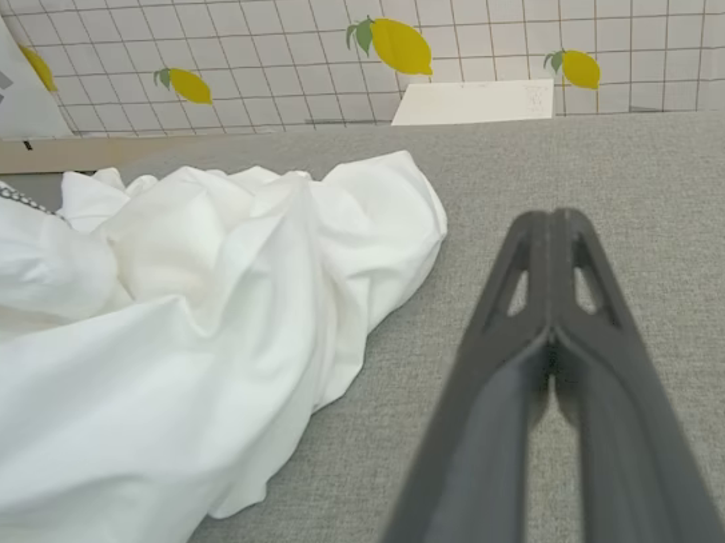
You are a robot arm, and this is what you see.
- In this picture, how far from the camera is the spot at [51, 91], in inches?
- The spot at [51, 91] sits about 43 in away.
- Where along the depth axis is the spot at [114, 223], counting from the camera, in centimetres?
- 26 cm from the camera.
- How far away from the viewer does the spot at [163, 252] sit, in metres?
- I'd say 0.25 m.
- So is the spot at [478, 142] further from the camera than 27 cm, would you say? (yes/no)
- Yes.
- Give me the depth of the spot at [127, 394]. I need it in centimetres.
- Maybe 22 cm.
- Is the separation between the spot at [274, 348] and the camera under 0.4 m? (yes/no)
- Yes.
